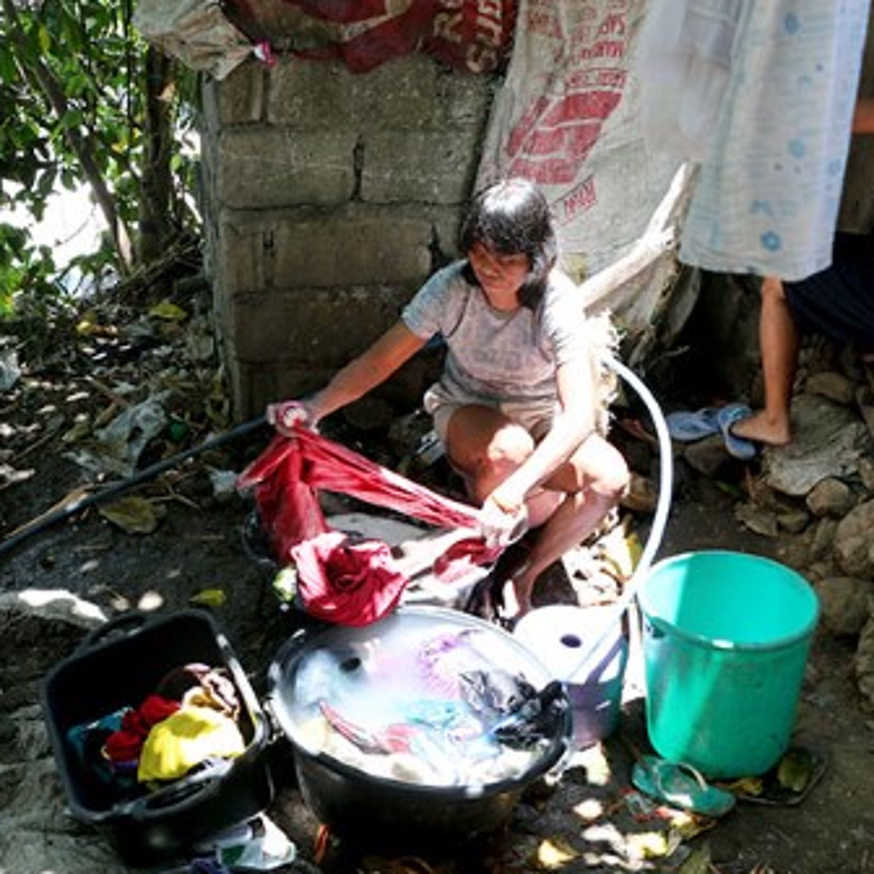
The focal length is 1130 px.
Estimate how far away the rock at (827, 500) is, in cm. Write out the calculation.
Edge pixels: (805, 498), (856, 497)
Physical span ~ 17.5 cm
Span in pixels = sqrt((856 - 805)**2 + (498 - 497)**2) = 51 px
Depth = focal length * physical span / span in pixels = 1130 * 17.5 / 51 = 387.7 cm
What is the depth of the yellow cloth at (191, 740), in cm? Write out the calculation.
Edge pixels: (137, 772), (241, 733)
Physical span ~ 28.2 cm
Span in pixels = sqrt((241 - 137)**2 + (772 - 733)**2) = 111 px
Depth = focal length * physical span / span in pixels = 1130 * 28.2 / 111 = 287.1 cm
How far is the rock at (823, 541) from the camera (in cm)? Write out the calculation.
Edge pixels: (827, 518), (816, 559)
Physical span ~ 14.5 cm
Span in pixels = sqrt((827 - 816)**2 + (559 - 518)**2) = 42 px
Depth = focal length * physical span / span in pixels = 1130 * 14.5 / 42 = 390.1 cm
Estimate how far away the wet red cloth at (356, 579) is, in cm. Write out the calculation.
Edge pixels: (295, 579), (408, 579)
Physical span ~ 30.6 cm
Span in pixels = 408 - 295 = 113 px
Depth = focal length * physical span / span in pixels = 1130 * 30.6 / 113 = 306.0 cm
